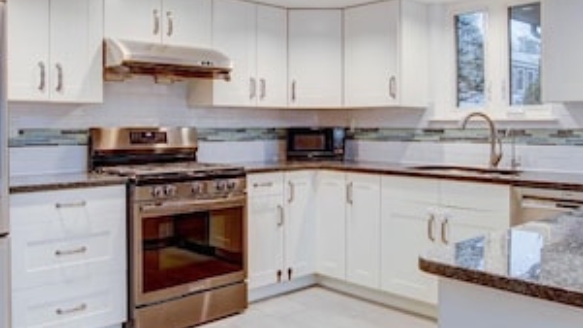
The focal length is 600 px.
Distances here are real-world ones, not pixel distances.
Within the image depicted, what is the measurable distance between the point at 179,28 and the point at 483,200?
2.16 m

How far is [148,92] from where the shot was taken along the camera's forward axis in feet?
13.0

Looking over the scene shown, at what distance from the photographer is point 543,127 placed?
3.70 m

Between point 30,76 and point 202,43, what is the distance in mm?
1125

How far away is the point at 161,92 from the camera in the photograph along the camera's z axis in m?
4.04

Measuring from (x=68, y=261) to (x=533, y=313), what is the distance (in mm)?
2548

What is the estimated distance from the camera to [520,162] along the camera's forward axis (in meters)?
3.81

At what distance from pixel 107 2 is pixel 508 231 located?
2791mm

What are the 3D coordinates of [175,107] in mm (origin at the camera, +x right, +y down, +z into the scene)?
(-791, -394, 4123)

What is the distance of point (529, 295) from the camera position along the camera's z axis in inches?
43.2

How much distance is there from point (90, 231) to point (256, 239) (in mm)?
1120

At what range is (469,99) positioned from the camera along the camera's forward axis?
13.7ft

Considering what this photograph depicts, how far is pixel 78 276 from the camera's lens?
317 centimetres

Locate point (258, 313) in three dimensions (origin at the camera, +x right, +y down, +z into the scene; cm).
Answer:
(-20, 92, 380)

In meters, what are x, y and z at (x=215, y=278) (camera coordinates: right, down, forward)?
(-0.44, 0.68, 3.66)

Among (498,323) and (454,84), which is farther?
(454,84)

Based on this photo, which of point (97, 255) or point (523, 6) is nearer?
point (97, 255)

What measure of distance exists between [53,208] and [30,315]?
52cm

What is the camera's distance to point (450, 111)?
13.9ft

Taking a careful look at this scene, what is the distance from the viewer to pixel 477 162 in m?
4.06

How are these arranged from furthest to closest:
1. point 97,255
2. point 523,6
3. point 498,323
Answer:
point 523,6 → point 97,255 → point 498,323

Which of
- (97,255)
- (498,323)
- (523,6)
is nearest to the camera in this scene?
(498,323)

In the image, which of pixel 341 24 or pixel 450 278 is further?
pixel 341 24
